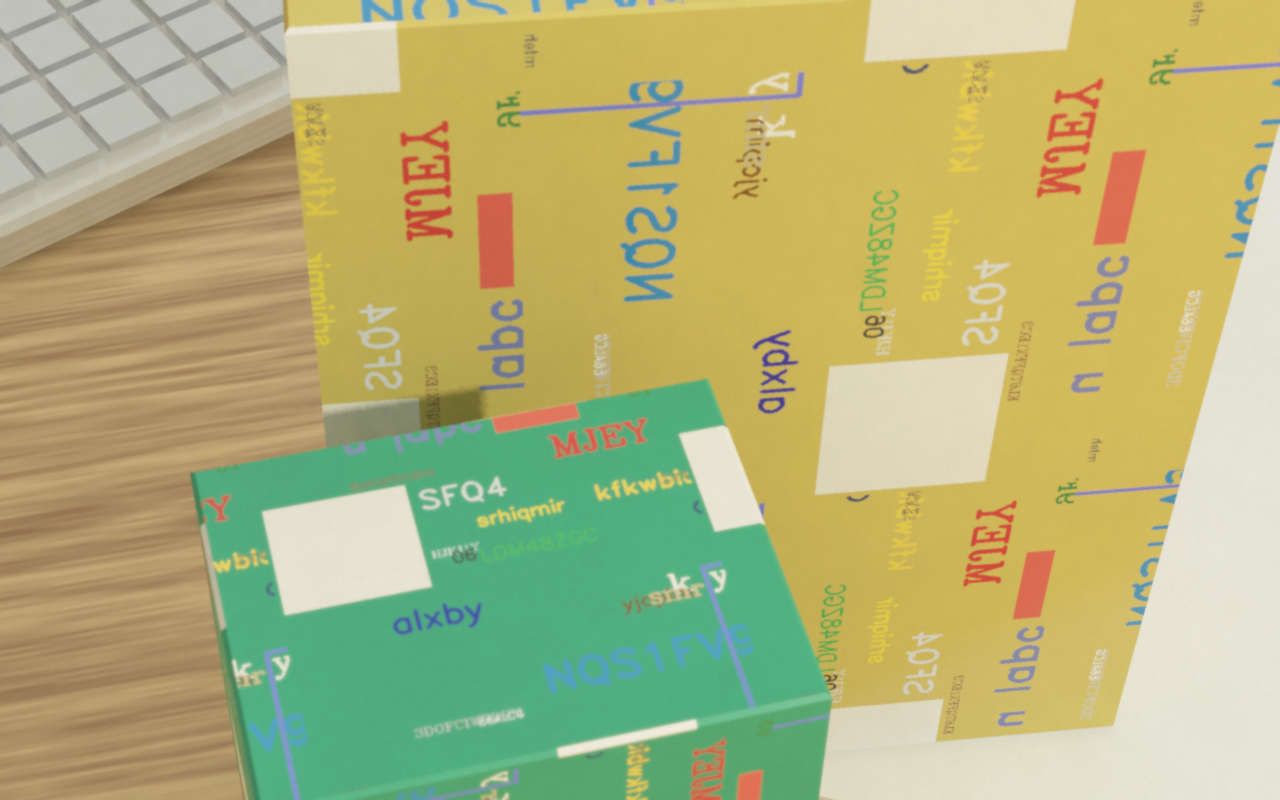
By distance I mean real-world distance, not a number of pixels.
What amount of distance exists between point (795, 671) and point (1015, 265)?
115 millimetres

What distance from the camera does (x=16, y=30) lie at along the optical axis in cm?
71.4

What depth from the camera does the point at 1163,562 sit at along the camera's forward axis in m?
0.615

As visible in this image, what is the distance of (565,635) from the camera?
0.385 m

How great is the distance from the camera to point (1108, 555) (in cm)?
53.4

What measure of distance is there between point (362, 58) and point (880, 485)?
5.96 inches

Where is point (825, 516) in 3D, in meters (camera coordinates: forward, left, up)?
(0.512, -0.037, -0.023)

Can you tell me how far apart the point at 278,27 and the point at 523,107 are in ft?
1.017

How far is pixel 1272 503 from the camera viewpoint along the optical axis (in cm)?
62.8

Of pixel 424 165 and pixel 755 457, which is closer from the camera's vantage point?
pixel 424 165

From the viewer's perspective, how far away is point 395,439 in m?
0.410

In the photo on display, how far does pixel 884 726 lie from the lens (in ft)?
1.871

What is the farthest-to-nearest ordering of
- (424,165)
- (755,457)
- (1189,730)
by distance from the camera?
(1189,730) > (755,457) > (424,165)

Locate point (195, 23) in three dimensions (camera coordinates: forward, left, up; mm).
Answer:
(717, 124, 105)

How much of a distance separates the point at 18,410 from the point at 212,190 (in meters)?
0.090

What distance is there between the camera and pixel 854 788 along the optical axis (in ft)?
1.868

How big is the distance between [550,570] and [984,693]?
7.80 inches

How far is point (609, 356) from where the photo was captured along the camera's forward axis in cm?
47.0

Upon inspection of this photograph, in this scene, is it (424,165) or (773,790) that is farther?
(424,165)

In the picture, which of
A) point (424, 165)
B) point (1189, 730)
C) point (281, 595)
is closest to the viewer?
point (281, 595)

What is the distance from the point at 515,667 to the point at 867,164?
11.7 cm

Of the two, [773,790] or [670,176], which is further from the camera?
[670,176]

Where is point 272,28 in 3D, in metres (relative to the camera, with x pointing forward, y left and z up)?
(0.716, 0.103, 0.104)
